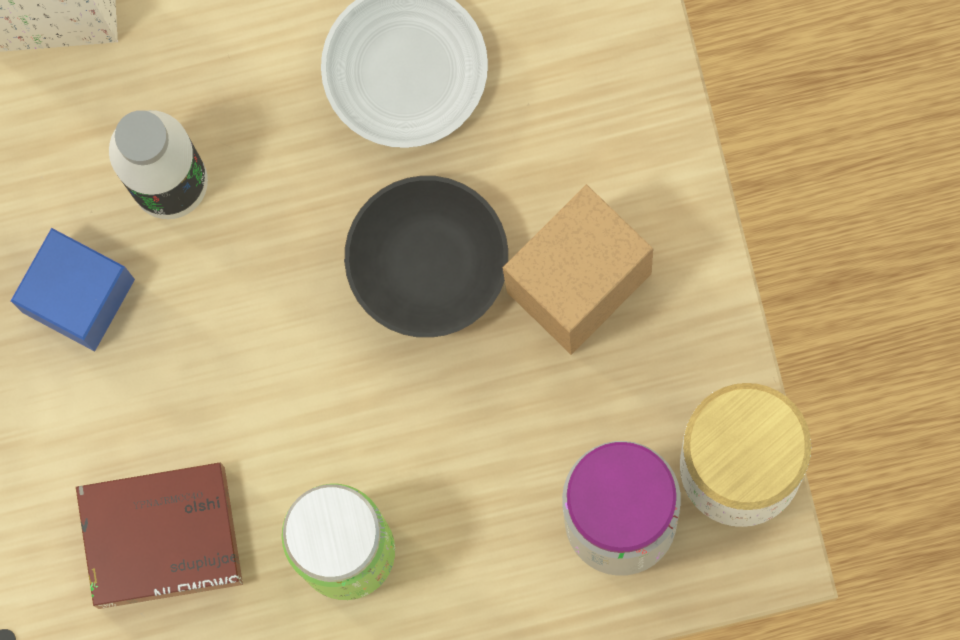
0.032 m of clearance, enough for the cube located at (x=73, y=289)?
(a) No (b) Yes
(a) No

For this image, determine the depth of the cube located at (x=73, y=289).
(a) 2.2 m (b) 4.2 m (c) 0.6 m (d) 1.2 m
(a) 2.2 m

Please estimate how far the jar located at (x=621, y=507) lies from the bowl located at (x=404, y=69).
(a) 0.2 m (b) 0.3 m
(b) 0.3 m

